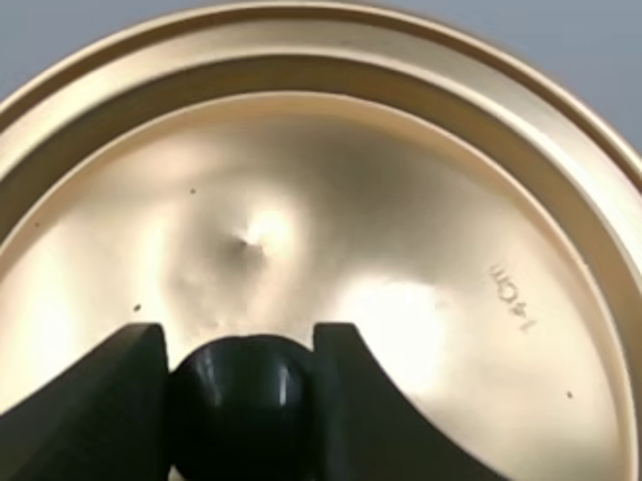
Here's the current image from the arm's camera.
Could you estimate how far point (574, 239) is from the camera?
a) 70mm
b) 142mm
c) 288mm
b
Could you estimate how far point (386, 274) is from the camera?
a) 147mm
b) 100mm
a
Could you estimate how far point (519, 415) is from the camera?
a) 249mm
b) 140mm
b
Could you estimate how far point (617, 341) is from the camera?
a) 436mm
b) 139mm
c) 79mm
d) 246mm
b
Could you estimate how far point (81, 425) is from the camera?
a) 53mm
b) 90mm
b
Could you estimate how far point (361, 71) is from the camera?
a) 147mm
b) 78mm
a
